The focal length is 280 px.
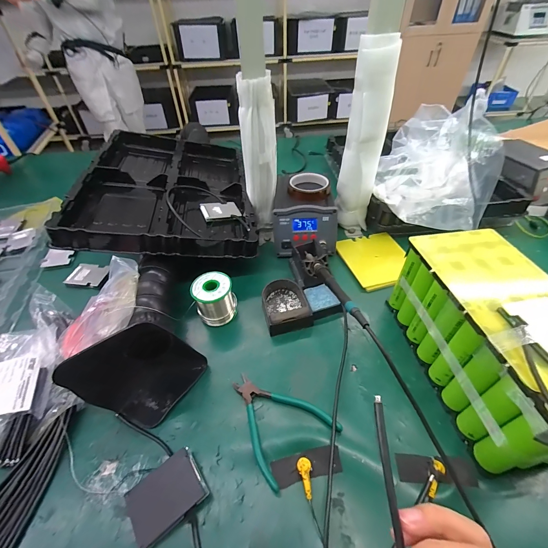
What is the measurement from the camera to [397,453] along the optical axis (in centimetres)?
34.6

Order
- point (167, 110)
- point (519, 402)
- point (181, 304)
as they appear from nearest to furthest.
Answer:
point (519, 402) → point (181, 304) → point (167, 110)

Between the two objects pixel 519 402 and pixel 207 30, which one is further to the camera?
pixel 207 30

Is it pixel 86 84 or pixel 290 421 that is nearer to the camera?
pixel 290 421

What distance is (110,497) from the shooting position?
0.333 meters

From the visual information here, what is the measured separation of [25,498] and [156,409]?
16.0 cm

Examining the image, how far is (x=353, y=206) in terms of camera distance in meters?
0.628

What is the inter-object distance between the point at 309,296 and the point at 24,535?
1.541 ft

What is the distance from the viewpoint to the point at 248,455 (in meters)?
0.358

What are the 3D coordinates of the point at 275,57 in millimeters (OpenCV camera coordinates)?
(14, -1768, 2311)

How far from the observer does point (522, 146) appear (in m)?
0.792

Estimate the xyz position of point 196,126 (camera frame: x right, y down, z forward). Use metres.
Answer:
(-0.275, -0.526, 1.007)

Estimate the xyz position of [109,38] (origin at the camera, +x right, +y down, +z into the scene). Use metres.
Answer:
(-0.818, -1.171, 1.408)

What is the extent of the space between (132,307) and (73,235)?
7.03 inches

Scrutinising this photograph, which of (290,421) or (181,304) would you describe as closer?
(290,421)

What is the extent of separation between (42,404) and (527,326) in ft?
2.016

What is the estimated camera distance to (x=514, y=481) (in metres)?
0.320

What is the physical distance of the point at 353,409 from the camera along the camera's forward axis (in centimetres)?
38.9

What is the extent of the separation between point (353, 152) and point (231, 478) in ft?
1.883

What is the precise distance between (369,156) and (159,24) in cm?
234.6

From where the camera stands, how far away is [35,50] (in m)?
1.364

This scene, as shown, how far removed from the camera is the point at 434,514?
16.8cm

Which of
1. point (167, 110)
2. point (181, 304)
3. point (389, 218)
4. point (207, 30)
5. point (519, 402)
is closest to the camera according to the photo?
point (519, 402)
